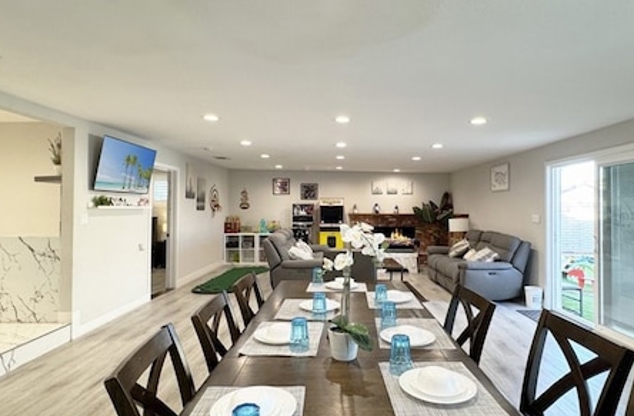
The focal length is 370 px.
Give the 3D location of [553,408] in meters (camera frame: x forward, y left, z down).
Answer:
(2.33, -1.62, 1.37)

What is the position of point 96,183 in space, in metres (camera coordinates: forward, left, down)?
(4.37, 2.41, -0.25)

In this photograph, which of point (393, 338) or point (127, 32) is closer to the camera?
point (393, 338)

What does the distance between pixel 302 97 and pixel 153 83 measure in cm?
114

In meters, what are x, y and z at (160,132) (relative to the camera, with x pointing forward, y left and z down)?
(4.89, 1.92, -0.92)

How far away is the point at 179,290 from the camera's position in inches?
250

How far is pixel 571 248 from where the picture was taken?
16.1 ft

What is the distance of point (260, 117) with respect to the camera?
400 cm

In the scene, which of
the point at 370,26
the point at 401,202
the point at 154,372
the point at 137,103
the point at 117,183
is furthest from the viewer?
the point at 401,202

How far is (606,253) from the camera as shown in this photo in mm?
3985

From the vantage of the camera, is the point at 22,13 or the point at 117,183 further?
the point at 117,183

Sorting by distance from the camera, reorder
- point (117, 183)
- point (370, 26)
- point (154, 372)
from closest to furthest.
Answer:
point (154, 372) → point (370, 26) → point (117, 183)

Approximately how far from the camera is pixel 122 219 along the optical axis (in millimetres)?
4957

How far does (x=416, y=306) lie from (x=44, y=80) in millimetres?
3134

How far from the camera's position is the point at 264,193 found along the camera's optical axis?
31.3 ft

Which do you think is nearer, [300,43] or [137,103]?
[300,43]

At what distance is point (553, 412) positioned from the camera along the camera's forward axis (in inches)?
89.7

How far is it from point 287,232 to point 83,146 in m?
3.66

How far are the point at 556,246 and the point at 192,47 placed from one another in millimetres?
5096

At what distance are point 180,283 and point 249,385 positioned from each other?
19.6 ft

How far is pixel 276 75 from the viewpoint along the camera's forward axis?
2.71 m

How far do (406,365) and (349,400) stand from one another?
29 centimetres

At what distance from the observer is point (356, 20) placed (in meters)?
1.91
